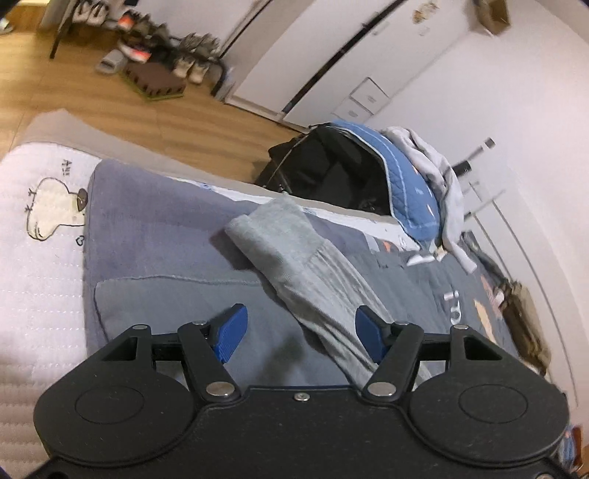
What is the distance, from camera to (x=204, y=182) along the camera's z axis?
0.239m

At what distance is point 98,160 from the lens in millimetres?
165

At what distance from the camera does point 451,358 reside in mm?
70

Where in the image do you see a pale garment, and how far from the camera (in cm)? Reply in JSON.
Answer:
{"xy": [441, 172], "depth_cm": 89.3}

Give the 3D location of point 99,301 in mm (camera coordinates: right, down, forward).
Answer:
(-109, 32, 116)

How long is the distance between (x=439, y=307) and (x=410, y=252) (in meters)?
0.117

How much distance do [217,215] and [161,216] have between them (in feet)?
0.158

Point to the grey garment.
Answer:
(313, 265)

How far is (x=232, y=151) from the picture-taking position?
119.8cm

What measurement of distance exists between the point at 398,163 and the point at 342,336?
0.625m

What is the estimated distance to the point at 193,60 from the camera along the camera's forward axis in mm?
1200

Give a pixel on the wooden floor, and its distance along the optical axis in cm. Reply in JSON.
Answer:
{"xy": [183, 122], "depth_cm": 107.2}

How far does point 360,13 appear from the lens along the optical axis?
1137 mm

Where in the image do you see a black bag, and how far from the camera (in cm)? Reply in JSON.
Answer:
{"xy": [324, 165], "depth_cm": 76.9}

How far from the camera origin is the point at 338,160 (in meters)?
0.754

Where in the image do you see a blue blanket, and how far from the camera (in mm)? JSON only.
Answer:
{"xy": [405, 172], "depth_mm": 706}

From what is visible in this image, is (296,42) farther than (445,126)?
No

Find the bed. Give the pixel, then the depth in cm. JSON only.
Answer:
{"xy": [165, 235], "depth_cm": 17.6}

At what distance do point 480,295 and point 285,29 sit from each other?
1.555m

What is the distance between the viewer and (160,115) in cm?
98.8

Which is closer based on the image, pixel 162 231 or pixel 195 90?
pixel 162 231

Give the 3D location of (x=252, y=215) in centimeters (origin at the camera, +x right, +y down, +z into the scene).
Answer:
(-4.1, -2.2, 22.8)

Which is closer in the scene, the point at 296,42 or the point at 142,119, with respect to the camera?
the point at 142,119
